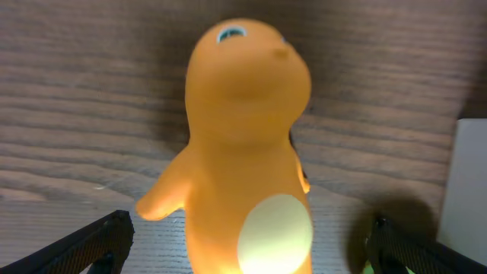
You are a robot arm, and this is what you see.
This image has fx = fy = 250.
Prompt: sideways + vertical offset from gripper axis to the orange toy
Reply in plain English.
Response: 0.2 inches to the left and 0.3 inches up in the gripper's frame.

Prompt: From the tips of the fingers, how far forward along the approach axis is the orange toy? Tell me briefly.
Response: The orange toy: 0.8 inches.

